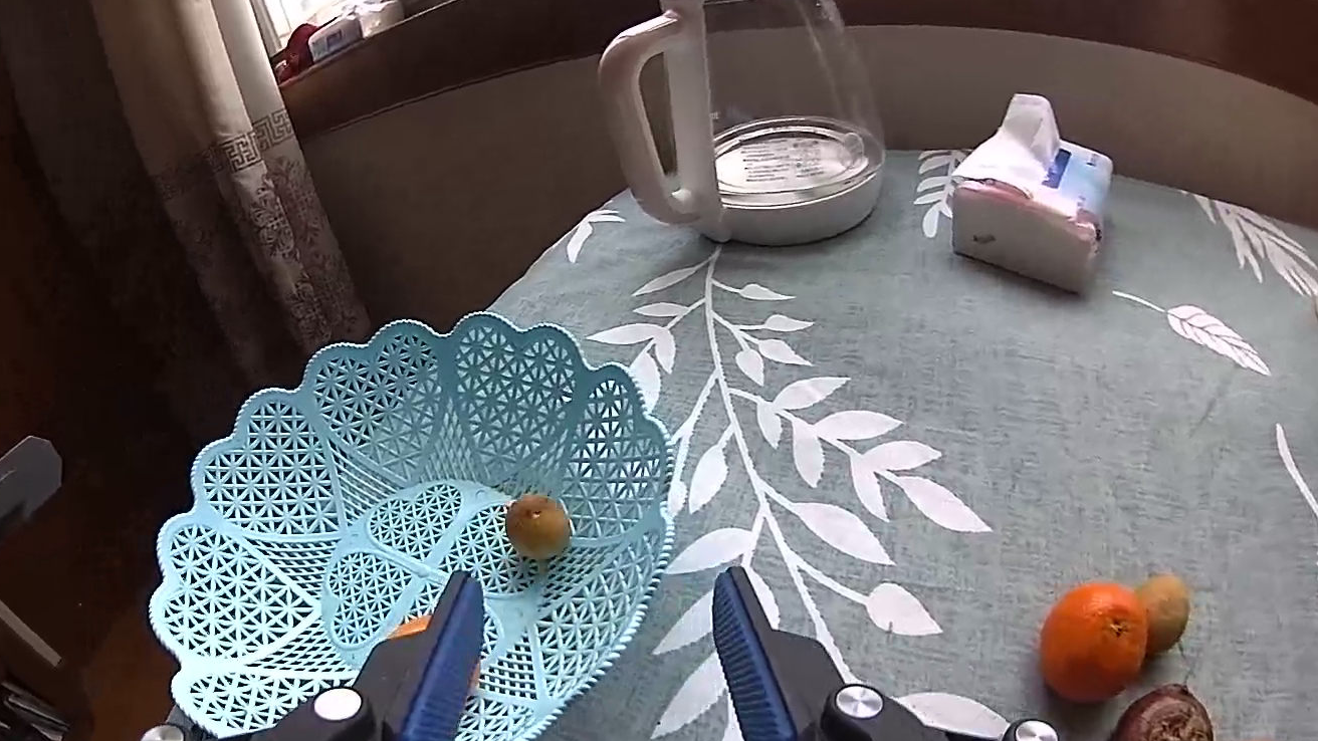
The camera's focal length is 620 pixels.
Query: Would pushing the orange at pixel (1092, 641) toward the brownish fruit at pixel (539, 527) send it rightward in this image?
Result: no
Query: If pixels are streamed from the bottom row upward, does the orange at pixel (1092, 641) arrive before the brownish fruit at pixel (539, 527)?
Result: yes
Query: Were the two exactly the same model, which would appear bigger in this gripper's view, the orange at pixel (1092, 641) or the brownish fruit at pixel (539, 527)?
Result: the orange
Query: If the true camera distance of the orange at pixel (1092, 641) were mistakenly recorded as the distance of the brownish fruit at pixel (539, 527), would the recorded value for the brownish fruit at pixel (539, 527) be too low or too high?
Result: too low
Query: Would a robot that believes the brownish fruit at pixel (539, 527) is further left than the orange at pixel (1092, 641) in this view be mistaken?
Result: no
